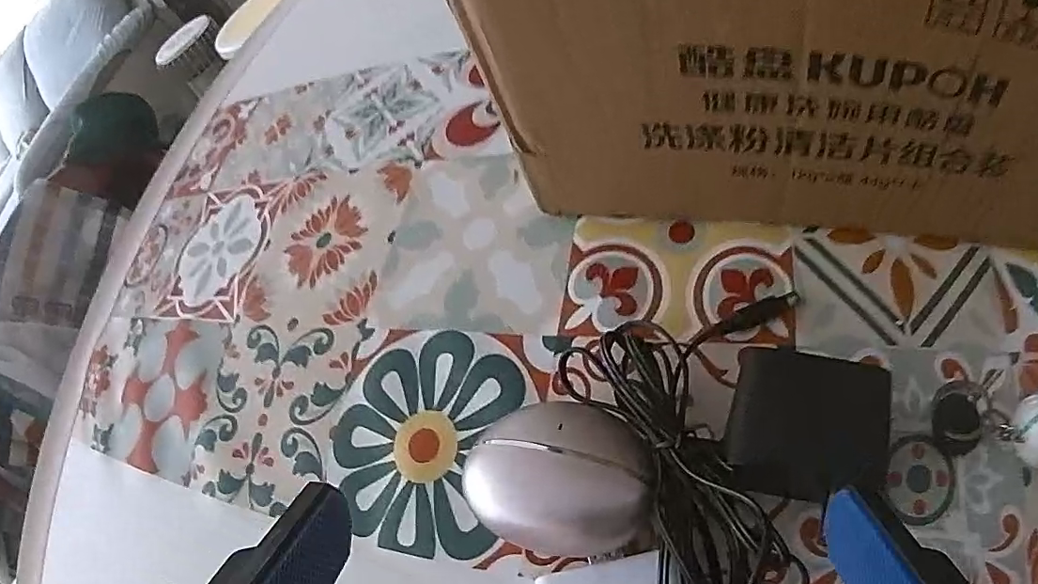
**Question:** right or left: where does the cardboard box at (774, 0) have to go to get to the mauve oval mouse?
**Answer:** left

**Question:** Horizontally speaking, does the black power adapter need to move left or right to be in the middle of the image?
**Answer:** left

**Question:** Is the 10 cm opening of the gripper wide enough for the mauve oval mouse?
**Answer:** yes

**Question:** Which direction in the image, down or up, should the mauve oval mouse be moved toward the cardboard box at (774, 0)?
**Answer:** up

**Question:** To get to the cardboard box at (774, 0), what vertical direction in the photo does the black power adapter need to move in?
**Answer:** up

